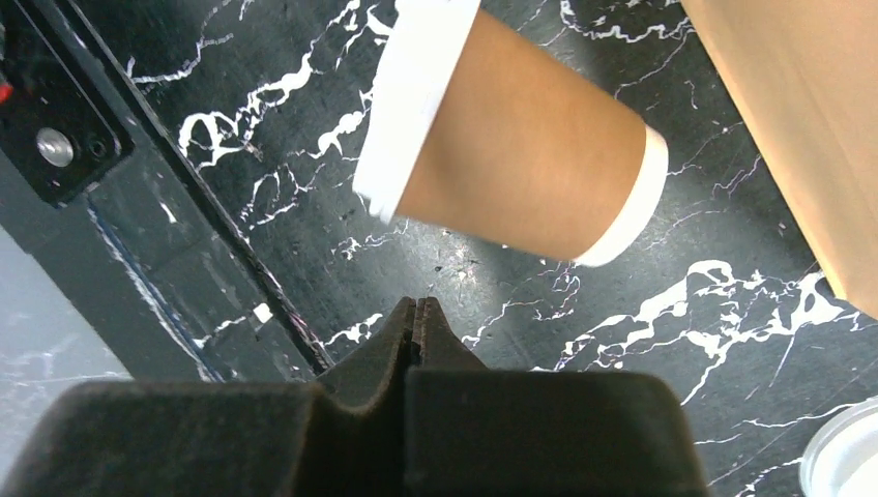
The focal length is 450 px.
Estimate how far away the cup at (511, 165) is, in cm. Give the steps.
Physical span ≈ 6.9 cm
Edges: (495, 242), (538, 48)
Span in pixels = sqrt((538 - 495)^2 + (242 - 48)^2) = 199 px
Depth = focal length * physical span / span in pixels = 450 * 6.9 / 199 = 15.6 cm
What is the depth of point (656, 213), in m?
0.22
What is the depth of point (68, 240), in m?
0.27
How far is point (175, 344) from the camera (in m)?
0.28
